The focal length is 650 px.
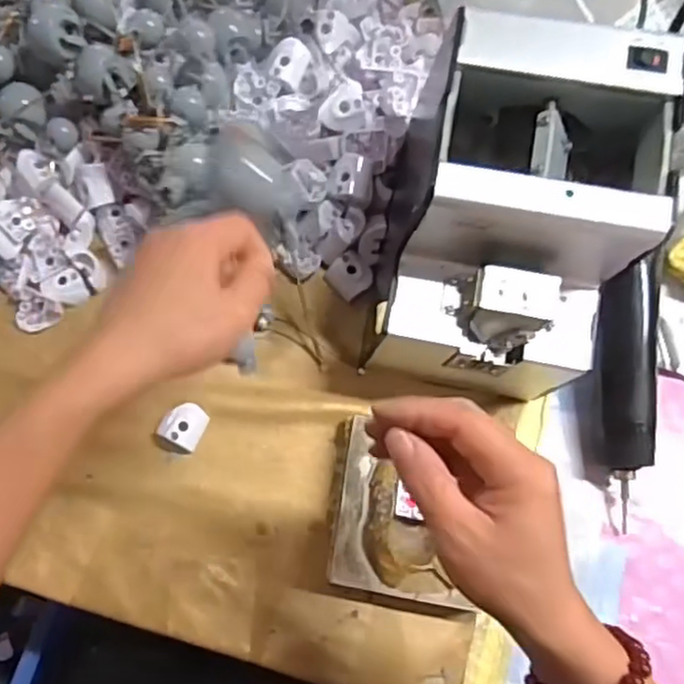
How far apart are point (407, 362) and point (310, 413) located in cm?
7.6

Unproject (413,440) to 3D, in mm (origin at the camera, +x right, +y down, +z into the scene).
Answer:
(28, 48, 310)

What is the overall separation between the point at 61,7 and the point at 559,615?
18.71 inches

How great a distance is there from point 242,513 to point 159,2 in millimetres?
383

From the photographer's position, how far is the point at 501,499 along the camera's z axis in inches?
11.71

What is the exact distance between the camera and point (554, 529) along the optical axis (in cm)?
30.2

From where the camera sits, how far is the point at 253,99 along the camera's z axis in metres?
0.517

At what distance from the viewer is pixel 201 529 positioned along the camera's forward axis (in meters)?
0.435

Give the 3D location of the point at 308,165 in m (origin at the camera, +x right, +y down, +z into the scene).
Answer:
(-0.034, -0.127, 0.516)

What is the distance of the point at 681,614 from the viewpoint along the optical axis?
0.485 meters

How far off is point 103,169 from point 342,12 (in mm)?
227

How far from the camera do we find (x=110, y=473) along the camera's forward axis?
434 mm

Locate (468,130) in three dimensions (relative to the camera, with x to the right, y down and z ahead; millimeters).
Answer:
(74, -136, 498)

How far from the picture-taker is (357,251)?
0.515 m

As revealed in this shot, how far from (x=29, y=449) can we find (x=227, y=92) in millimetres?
338

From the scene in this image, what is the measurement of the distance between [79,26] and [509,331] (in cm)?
34.9

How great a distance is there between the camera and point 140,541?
426 millimetres

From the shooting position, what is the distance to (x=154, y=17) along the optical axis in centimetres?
47.7
